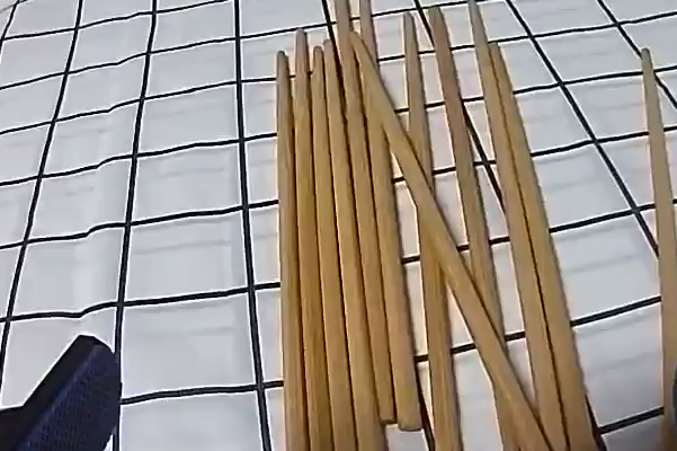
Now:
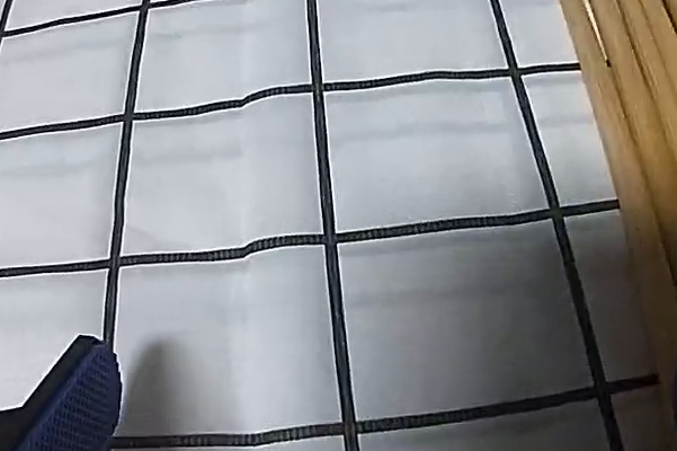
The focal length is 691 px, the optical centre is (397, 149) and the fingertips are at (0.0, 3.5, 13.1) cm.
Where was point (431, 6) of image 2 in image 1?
[205, 110]
